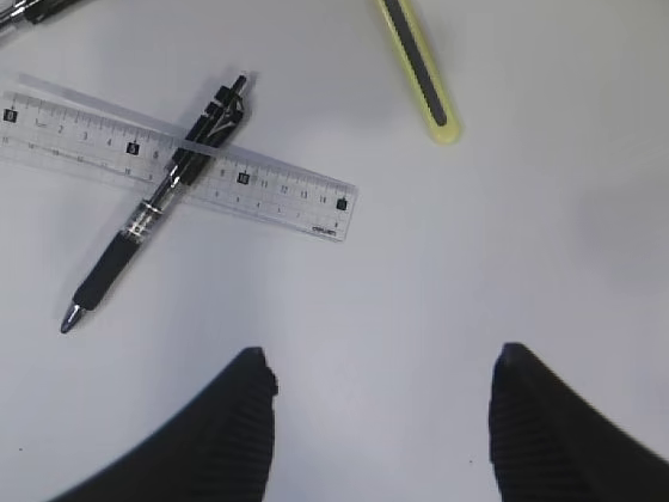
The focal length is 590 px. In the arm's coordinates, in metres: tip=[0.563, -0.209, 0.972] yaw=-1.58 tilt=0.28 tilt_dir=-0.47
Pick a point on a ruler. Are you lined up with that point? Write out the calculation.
Ruler: at (45, 135)
Going straight down, the gripper lands at: (328, 226)
Offset right in the picture ≈ -0.123 m
Offset up in the picture ≈ 0.046 m
Picture right, in the arm's axes = (cos(yaw), sin(yaw)) = (cos(-1.58), sin(-1.58)) = (-0.009, -1.000)
Picture up, in the arm's axes = (-sin(yaw), cos(yaw)) = (1.000, -0.009)
Move = offset right * picture right + offset up * picture up = -0.123 * (-0.009, -1.000) + 0.046 * (1.000, -0.009) = (0.047, 0.123) m
New position = tip + move = (0.563, -0.209) + (0.047, 0.123) = (0.610, -0.086) m
Distance to move = sqrt(0.047^2 + 0.123^2) = 0.132 m
Lined up (within 0.02 m)? 0.132 >= 0.02, so no
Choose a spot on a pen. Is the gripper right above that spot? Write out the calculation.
Pen: at (216, 124)
Going straight down, the gripper lands at: (328, 226)
Offset right in the picture ≈ -0.051 m
Offset up in the picture ≈ 0.051 m
Picture right, in the arm's axes = (cos(yaw), sin(yaw)) = (cos(-1.58), sin(-1.58)) = (-0.009, -1.000)
Picture up, in the arm's axes = (-sin(yaw), cos(yaw)) = (1.000, -0.009)
Move = offset right * picture right + offset up * picture up = -0.051 * (-0.009, -1.000) + 0.051 * (1.000, -0.009) = (0.051, 0.051) m
New position = tip + move = (0.563, -0.209) + (0.051, 0.051) = (0.614, -0.158) m
Distance to move = sqrt(0.051^2 + 0.051^2) = 0.072 m
Lined up (within 0.02 m)? 0.072 >= 0.02, so no
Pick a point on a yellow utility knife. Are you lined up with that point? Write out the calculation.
Yellow utility knife: at (412, 51)
Going straight down, the gripper lands at: (328, 226)
Offset right in the picture ≈ 0.043 m
Offset up in the picture ≈ 0.086 m
Picture right, in the arm's axes = (cos(yaw), sin(yaw)) = (cos(-1.58), sin(-1.58)) = (-0.009, -1.000)
Picture up, in the arm's axes = (-sin(yaw), cos(yaw)) = (1.000, -0.009)
Move = offset right * picture right + offset up * picture up = 0.043 * (-0.009, -1.000) + 0.086 * (1.000, -0.009) = (0.086, -0.044) m
New position = tip + move = (0.563, -0.209) + (0.086, -0.044) = (0.649, -0.253) m
Distance to move = sqrt(0.086^2 + (-0.044)^2) = 0.097 m
Lined up (within 0.02 m)? 0.097 >= 0.02, so no
